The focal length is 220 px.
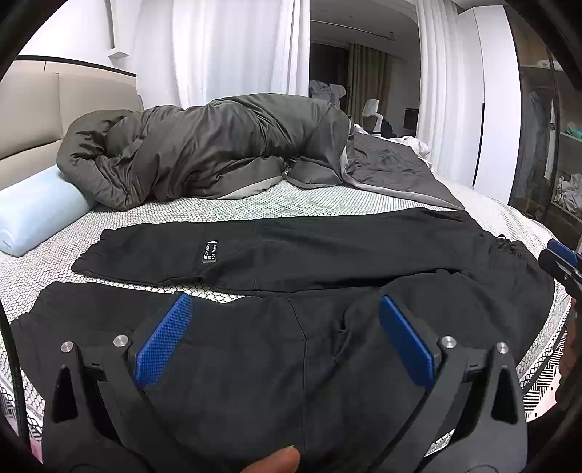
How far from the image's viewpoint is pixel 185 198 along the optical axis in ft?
2.297

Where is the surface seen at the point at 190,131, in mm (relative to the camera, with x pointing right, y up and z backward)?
(-295, 325, -619)

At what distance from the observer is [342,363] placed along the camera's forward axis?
0.578 feet

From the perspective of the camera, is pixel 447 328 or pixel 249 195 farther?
pixel 249 195

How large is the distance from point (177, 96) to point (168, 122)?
5.255ft

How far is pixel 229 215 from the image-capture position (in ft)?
1.902

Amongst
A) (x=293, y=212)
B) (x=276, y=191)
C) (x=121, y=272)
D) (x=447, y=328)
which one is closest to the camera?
(x=447, y=328)

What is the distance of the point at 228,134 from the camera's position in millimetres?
711

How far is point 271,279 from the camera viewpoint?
0.983ft

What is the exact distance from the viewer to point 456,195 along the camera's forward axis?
840 millimetres

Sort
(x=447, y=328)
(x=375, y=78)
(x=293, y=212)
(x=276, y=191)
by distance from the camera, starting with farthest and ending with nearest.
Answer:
(x=375, y=78), (x=276, y=191), (x=293, y=212), (x=447, y=328)

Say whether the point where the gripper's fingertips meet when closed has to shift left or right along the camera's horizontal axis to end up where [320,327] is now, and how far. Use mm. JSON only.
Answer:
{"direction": "right", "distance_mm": 36}

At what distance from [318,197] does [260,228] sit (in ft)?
1.046

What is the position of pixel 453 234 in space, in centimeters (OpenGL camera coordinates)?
(38.5, -0.1, -41.1)

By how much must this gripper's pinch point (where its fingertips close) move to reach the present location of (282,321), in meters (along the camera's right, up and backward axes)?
(-0.001, -0.054, -0.089)

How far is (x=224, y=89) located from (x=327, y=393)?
2181 millimetres

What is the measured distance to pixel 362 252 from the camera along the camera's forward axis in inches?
14.53

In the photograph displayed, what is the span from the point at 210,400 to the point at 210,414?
0.042ft

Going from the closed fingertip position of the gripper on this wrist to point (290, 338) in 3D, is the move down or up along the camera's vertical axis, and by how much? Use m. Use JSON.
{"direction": "down", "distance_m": 0.066}

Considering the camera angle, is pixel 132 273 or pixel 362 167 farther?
pixel 362 167

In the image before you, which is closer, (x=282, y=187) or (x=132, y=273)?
(x=132, y=273)

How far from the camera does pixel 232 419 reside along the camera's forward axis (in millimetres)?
127

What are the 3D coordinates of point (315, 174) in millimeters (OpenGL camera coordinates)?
(116, 220, -816)

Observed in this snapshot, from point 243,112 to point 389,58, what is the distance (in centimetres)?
481.8

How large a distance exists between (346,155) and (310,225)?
51.1cm

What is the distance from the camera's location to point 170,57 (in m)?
1.511

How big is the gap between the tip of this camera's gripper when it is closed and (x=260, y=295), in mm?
155
